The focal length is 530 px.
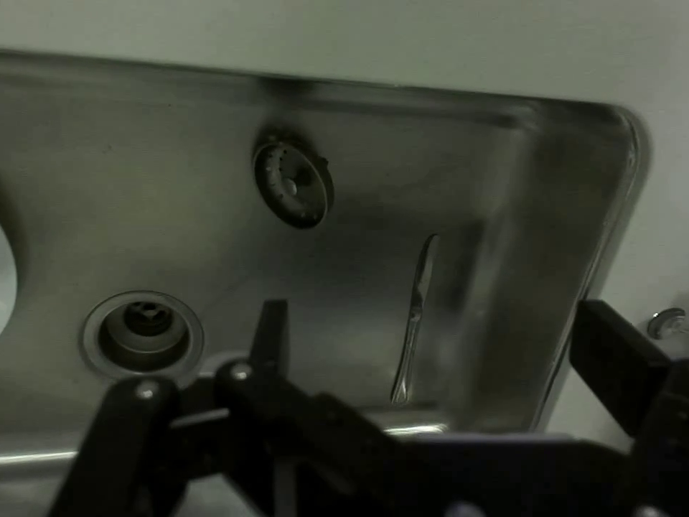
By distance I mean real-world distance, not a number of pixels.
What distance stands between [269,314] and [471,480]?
0.251 feet

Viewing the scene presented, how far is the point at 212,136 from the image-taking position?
0.442 m

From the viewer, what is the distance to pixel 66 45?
0.850ft

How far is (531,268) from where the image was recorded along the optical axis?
0.503 meters

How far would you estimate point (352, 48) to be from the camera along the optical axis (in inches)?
11.60

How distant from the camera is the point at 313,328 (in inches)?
22.20

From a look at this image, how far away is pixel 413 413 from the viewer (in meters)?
0.645

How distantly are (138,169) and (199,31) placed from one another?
0.202m

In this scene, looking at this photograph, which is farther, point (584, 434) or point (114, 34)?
point (584, 434)

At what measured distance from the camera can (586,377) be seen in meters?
0.154

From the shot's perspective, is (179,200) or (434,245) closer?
(179,200)

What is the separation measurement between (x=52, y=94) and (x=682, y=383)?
44.2 centimetres

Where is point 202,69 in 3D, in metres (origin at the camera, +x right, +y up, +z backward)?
(-0.077, 0.102, -0.284)

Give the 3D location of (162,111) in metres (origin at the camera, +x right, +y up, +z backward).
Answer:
(-0.148, 0.119, -0.423)

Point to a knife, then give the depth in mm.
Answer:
[415,317], 584 mm

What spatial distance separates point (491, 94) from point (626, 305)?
0.232 metres

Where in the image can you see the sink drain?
(143, 333)

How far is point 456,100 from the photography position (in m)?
0.452

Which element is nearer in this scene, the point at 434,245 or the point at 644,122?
the point at 644,122

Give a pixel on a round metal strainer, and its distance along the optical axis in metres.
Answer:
(293, 180), 0.449 metres
